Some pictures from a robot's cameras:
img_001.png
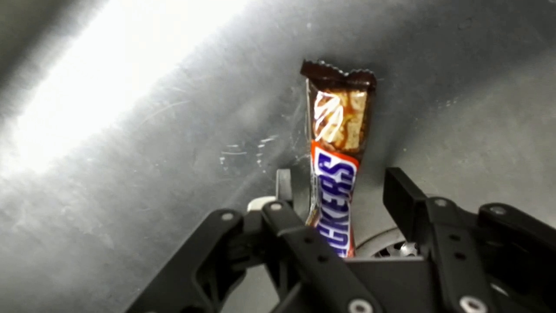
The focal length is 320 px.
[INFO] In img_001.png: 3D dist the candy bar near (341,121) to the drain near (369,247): 9cm
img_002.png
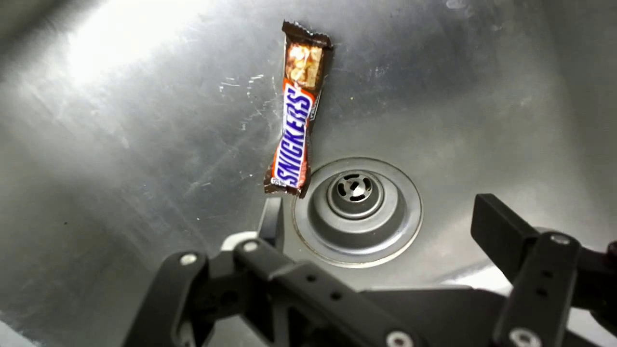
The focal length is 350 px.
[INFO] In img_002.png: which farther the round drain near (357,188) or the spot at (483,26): the round drain near (357,188)
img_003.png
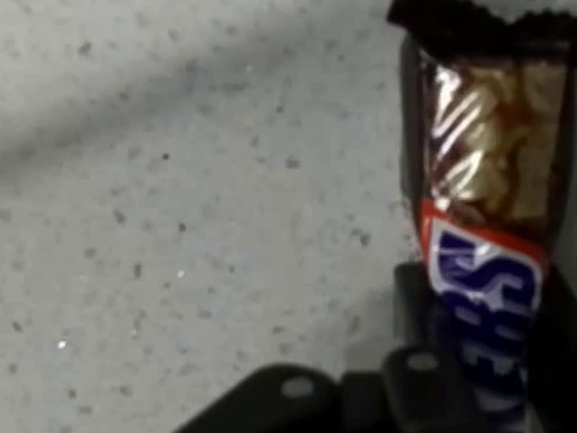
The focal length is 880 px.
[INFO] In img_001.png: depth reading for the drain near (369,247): 19cm
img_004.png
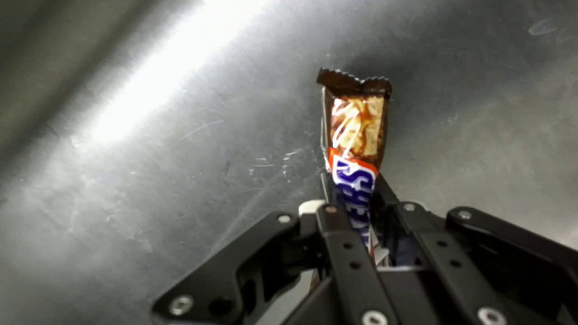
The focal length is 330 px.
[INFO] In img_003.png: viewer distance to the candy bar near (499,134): 14cm
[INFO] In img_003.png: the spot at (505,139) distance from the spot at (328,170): 4cm
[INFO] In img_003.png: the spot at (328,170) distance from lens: 17cm
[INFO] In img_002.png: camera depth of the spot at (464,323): 8cm
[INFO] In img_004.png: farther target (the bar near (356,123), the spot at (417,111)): the spot at (417,111)
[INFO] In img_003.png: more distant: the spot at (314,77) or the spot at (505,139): the spot at (314,77)
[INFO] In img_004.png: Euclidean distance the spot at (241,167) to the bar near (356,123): 9cm
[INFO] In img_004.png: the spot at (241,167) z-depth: 20cm
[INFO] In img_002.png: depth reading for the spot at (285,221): 32cm
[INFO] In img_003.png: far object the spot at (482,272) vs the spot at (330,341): the spot at (330,341)
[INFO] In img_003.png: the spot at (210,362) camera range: 18cm
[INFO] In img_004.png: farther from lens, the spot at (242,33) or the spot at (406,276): the spot at (242,33)
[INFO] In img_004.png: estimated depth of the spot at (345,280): 8cm
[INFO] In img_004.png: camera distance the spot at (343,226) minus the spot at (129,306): -13cm
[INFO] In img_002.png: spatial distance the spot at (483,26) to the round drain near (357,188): 16cm
